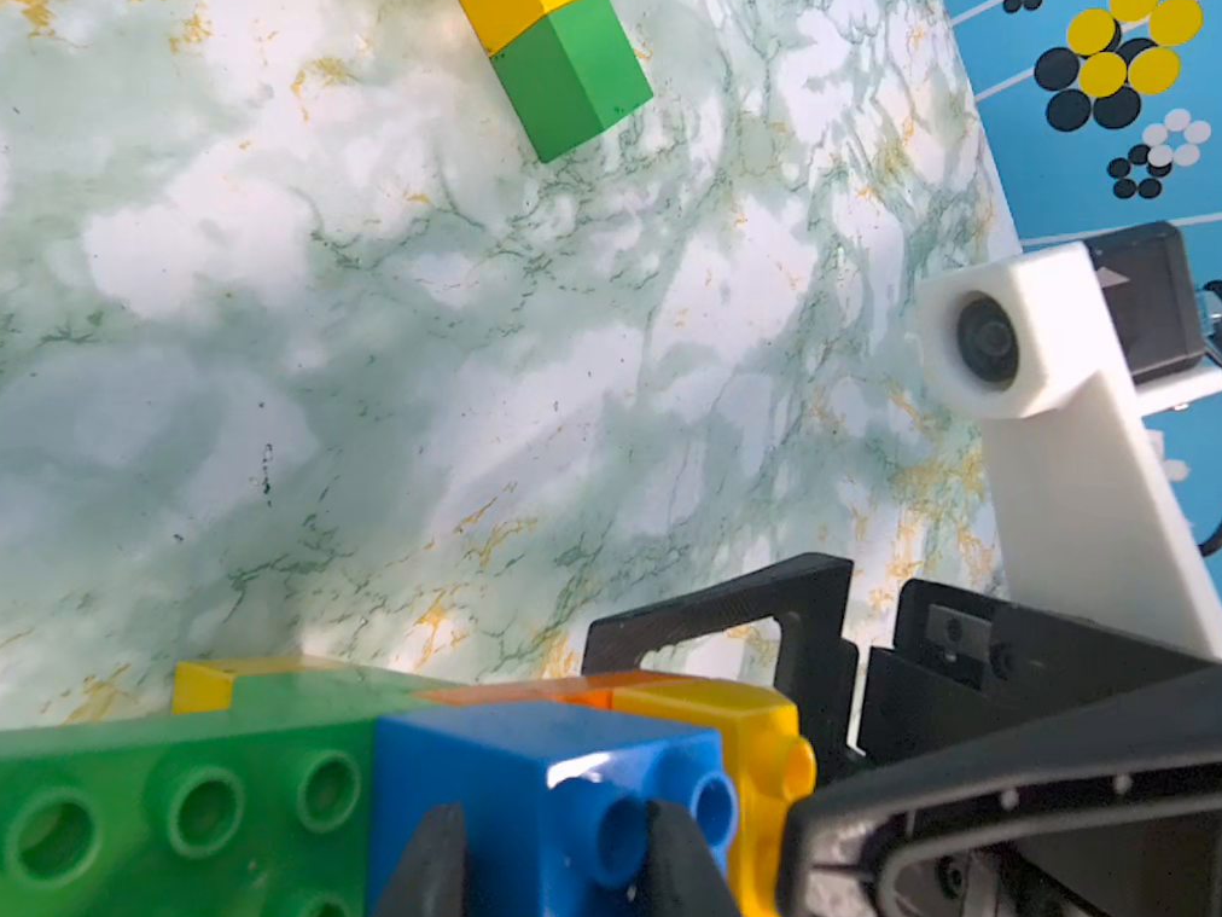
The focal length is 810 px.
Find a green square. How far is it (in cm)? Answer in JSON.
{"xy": [575, 85], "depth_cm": 26.0}
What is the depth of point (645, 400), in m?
0.305
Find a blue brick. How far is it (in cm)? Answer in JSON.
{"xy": [551, 775], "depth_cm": 9.0}
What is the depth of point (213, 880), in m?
0.099
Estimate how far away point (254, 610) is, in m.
0.203
